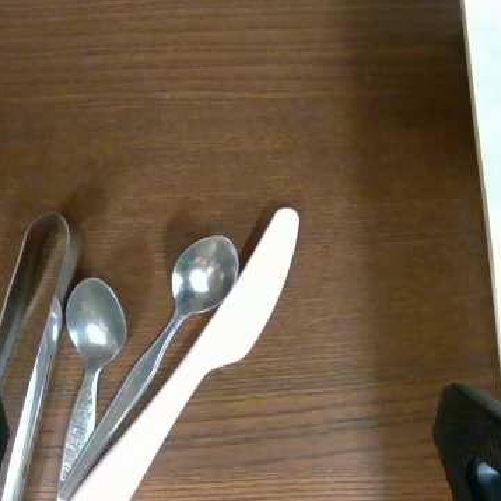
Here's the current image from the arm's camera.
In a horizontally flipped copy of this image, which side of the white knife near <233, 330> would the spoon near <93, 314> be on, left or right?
Right.

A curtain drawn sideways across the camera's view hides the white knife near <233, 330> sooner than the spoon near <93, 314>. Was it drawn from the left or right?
Right.

